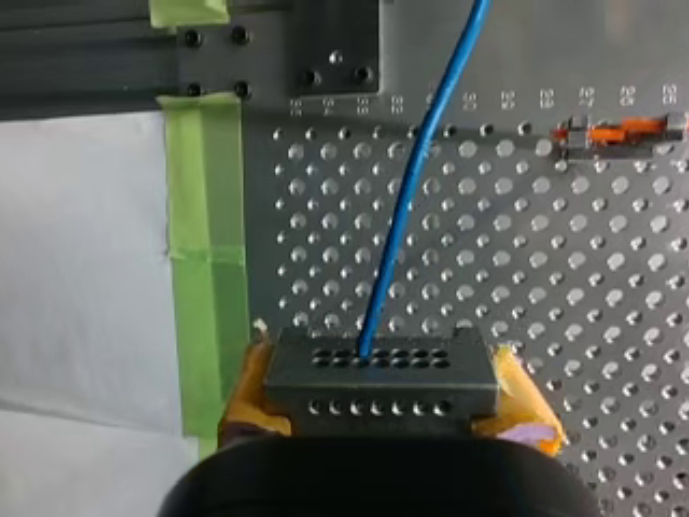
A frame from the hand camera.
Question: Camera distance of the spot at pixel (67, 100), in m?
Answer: ~0.426 metres

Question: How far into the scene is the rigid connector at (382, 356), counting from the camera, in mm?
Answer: ~120 millimetres

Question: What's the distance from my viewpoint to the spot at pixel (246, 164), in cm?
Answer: ~39.2 centimetres

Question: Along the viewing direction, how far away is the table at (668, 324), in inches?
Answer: ~13.4 inches

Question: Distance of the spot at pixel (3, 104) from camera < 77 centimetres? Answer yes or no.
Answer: yes

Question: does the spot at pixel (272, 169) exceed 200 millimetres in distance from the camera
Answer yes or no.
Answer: yes

